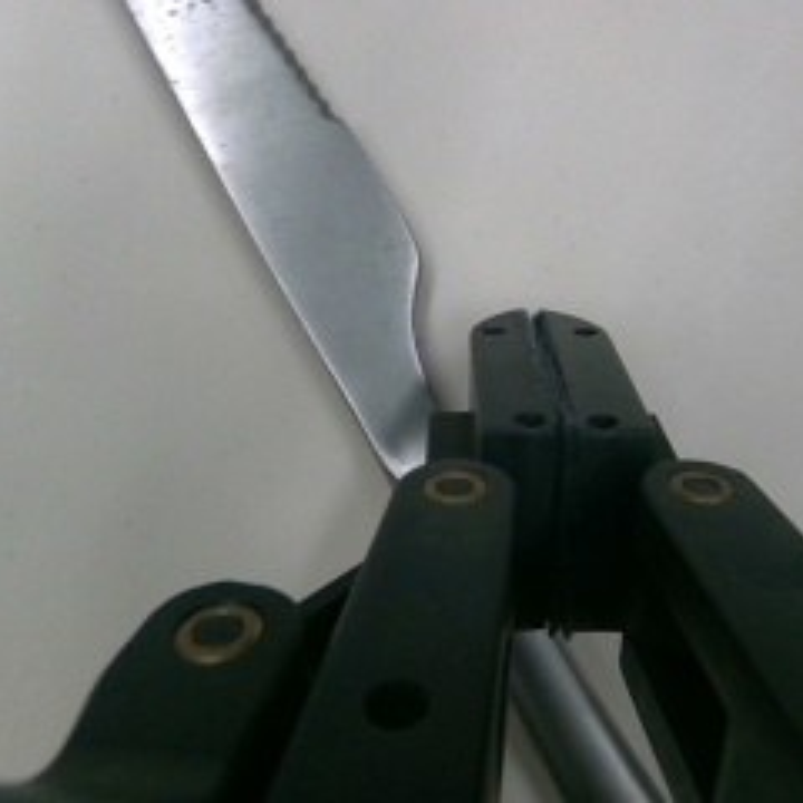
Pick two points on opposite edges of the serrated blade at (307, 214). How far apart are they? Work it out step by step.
True span ~ 2.1 cm
Edge pixels: (254, 245), (376, 174)
Span in the image = sqrt((376 - 254)**2 + (245 - 174)**2) = 141 px
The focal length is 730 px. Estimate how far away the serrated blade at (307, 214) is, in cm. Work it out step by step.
Distance = focal length * true span / span in the image = 730 * 2.1 / 141 = 10.9 cm
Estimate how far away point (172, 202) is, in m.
0.107
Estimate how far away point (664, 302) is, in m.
0.114
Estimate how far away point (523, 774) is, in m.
0.095
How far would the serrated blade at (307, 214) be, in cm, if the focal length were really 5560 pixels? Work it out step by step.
Distance = focal length * true span / span in the image = 5560 * 2.1 / 141 = 82.8 cm
